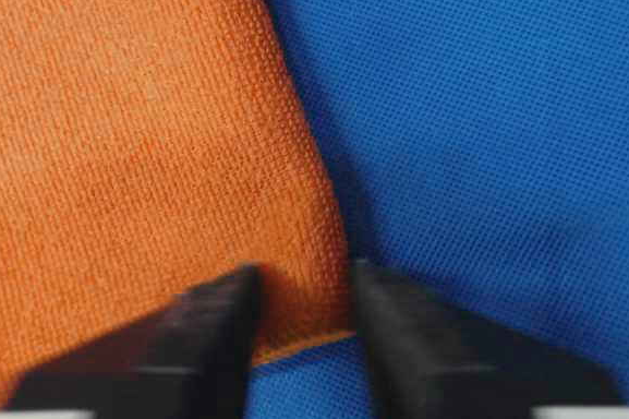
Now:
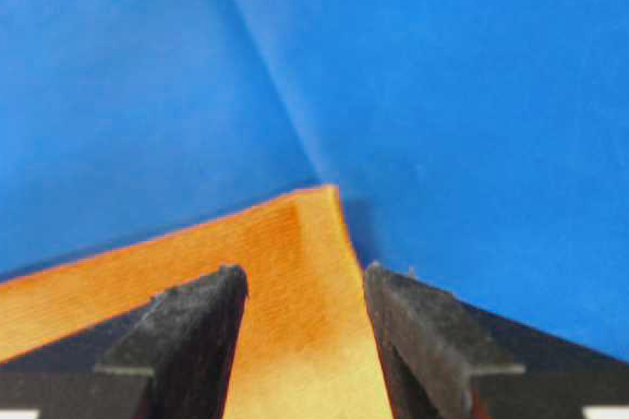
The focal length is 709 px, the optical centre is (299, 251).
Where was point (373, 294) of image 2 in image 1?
moved
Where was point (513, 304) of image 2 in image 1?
out of view
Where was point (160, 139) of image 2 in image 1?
out of view
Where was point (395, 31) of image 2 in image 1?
out of view
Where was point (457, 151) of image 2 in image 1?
out of view
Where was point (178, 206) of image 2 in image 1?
out of view
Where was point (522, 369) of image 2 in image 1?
on the gripper
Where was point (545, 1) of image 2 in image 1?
out of view
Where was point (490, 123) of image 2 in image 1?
out of view
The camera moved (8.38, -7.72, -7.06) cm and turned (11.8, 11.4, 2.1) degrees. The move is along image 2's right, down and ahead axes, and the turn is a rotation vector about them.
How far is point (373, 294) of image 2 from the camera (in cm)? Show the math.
Same point in image 1: it moved, so can't triangulate
Depth by eye: about 15.8 cm
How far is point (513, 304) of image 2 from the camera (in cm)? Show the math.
Same point in image 1: out of view, so can't triangulate
Depth by eye: about 26.6 cm
